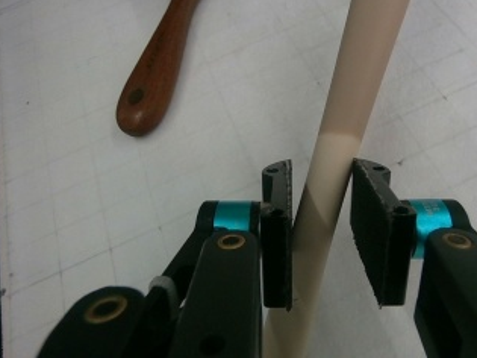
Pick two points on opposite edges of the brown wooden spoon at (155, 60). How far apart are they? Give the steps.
Real span ≈ 2.0 cm
Edges: (142, 55), (178, 70)
Span in the image = √((178 - 142)² + (70 - 55)²) = 39 px
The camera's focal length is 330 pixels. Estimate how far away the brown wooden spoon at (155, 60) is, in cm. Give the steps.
Depth = focal length × real span / span in the image = 330 × 2.0 / 39 = 16.9 cm
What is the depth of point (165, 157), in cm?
16.0
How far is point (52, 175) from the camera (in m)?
0.165
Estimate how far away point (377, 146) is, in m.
0.147
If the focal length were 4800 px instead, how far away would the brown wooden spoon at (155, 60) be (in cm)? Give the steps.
Depth = focal length × real span / span in the image = 4800 × 2.0 / 39 = 246.2 cm
